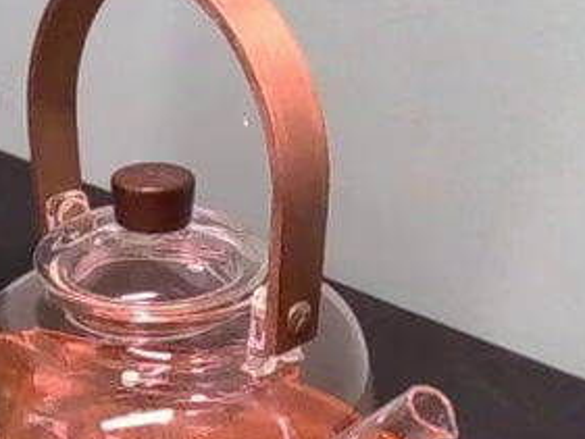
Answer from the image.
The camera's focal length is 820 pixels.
**In terms of distance to the camera, which is greater: point <315, 427> or point <583, 92>?**
Point <583, 92>

**In terms of distance to the camera, which is greater: point <436, 134> or point <211, 346>?**
Point <436, 134>

**In terms of distance to the camera, which is greater: point <346, 190> or point <567, 388>?**
Point <346, 190>

